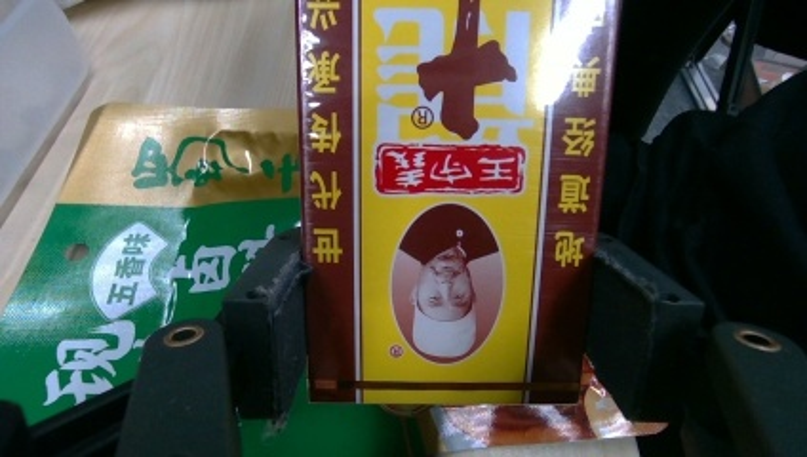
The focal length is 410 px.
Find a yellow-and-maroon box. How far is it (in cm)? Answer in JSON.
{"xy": [455, 88], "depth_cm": 7.6}
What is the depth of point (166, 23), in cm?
24.6
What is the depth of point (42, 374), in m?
0.132
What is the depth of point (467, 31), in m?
0.073
